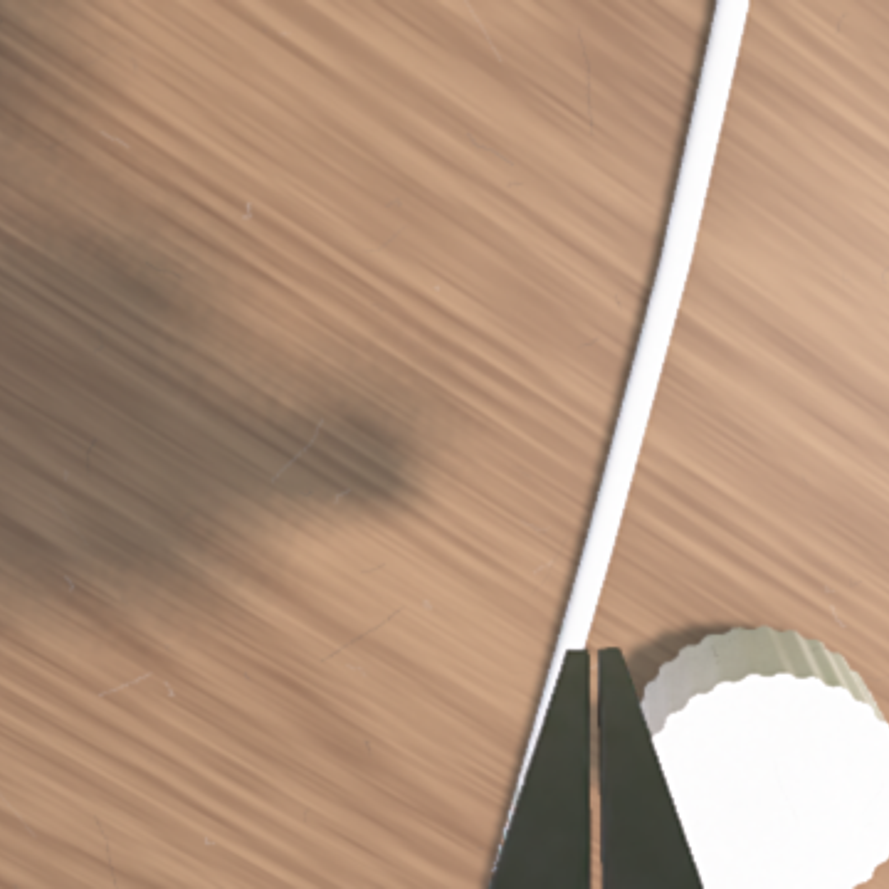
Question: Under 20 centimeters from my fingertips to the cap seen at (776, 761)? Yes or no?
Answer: yes

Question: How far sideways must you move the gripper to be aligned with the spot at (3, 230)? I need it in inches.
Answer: Compared with the fingertips, the spot at (3, 230) sits off to the side by 4.2 inches to the left.

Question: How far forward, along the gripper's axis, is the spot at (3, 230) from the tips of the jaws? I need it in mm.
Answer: Projected onto the approach axis, the distance from the fingertips to the spot at (3, 230) comes to 71 millimeters.

